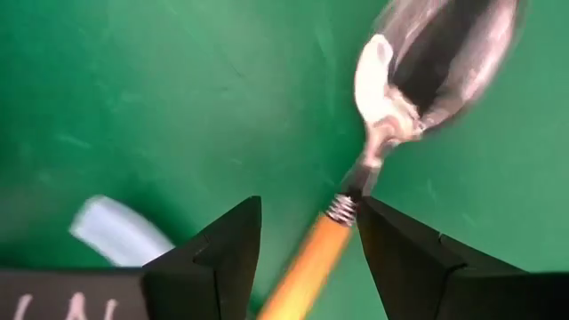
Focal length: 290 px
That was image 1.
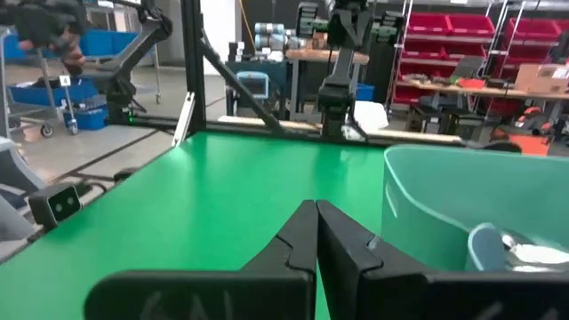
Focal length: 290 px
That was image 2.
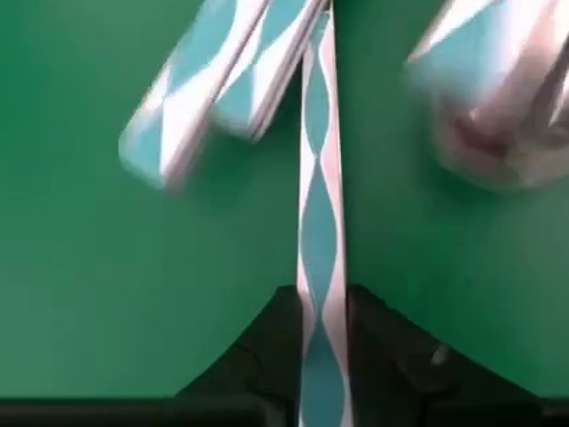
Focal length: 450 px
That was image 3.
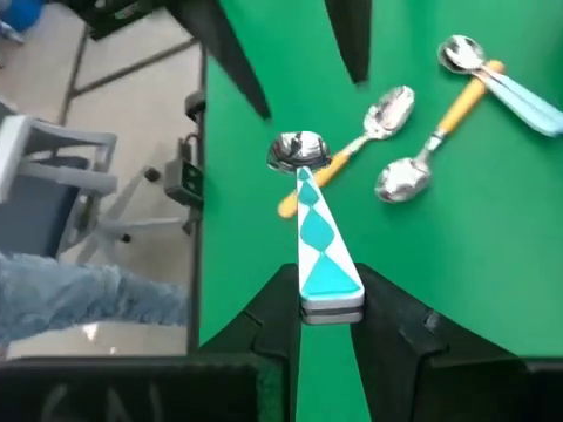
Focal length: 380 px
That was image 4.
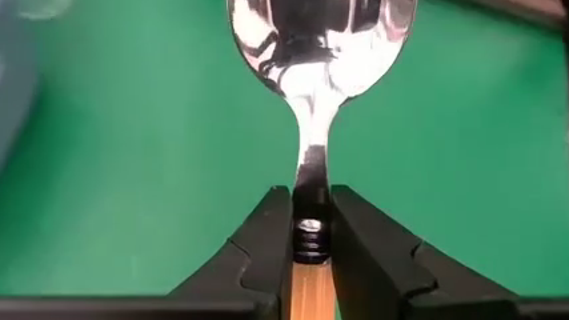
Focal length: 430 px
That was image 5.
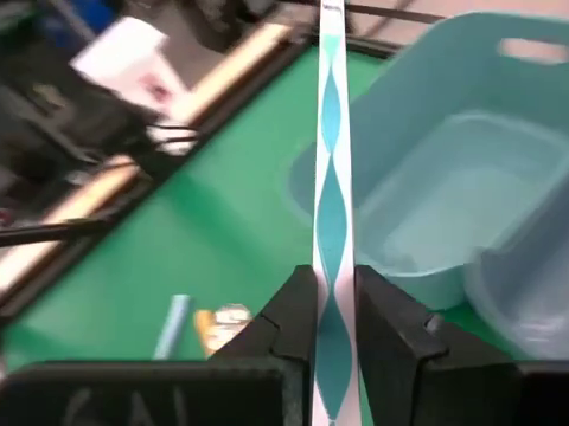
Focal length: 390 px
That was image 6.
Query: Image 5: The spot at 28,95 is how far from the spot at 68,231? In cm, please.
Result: Between the spot at 68,231 and the spot at 28,95, the distance is 10 centimetres.
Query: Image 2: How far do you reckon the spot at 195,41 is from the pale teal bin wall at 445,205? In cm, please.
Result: The spot at 195,41 and the pale teal bin wall at 445,205 are 63 centimetres apart.
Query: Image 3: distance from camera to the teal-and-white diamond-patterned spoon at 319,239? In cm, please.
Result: Relative to the camera, the teal-and-white diamond-patterned spoon at 319,239 sits at a depth of 10 centimetres.
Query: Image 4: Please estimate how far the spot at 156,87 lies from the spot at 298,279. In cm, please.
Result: The vector from the spot at 156,87 to the spot at 298,279 has a length of 226 centimetres.
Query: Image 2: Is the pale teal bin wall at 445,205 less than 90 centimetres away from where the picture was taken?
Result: yes
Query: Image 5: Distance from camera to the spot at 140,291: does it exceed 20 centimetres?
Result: yes
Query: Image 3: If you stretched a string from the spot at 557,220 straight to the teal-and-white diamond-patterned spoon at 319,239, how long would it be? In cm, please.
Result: The spot at 557,220 and the teal-and-white diamond-patterned spoon at 319,239 sit about 5 centimetres from each other.
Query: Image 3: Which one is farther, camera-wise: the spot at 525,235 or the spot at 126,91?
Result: Of the spot at 525,235 and the spot at 126,91, the one with the larger depth is the spot at 126,91.
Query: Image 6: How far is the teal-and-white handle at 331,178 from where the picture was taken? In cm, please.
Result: Seen from the camera, the teal-and-white handle at 331,178 lies at a depth of 11 centimetres.
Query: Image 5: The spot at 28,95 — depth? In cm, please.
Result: Looking through the camera, the spot at 28,95 is about 28 centimetres away.
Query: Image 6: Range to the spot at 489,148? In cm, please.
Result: The spot at 489,148 sits 41 centimetres from the camera.
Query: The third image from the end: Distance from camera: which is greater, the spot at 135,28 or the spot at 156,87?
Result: Of the pair the spot at 135,28 and the spot at 156,87, the one farther out is the spot at 135,28.
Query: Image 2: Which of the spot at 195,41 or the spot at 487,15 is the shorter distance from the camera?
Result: Comparing the spot at 195,41 and the spot at 487,15, the smaller distance from the camera belongs to the spot at 195,41.
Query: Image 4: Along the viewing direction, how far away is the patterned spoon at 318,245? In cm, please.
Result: The depth of the patterned spoon at 318,245 is 11 centimetres.
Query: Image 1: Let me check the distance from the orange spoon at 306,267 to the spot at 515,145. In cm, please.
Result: The orange spoon at 306,267 and the spot at 515,145 are 9 centimetres apart.
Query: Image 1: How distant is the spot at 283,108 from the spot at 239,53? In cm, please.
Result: The actual distance between the spot at 239,53 and the spot at 283,108 is close to 3 centimetres.
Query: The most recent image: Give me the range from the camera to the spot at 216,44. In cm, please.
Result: The spot at 216,44 is at a depth of 272 centimetres.
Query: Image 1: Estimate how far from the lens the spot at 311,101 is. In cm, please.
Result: The estimated depth of the spot at 311,101 from the camera is 11 centimetres.
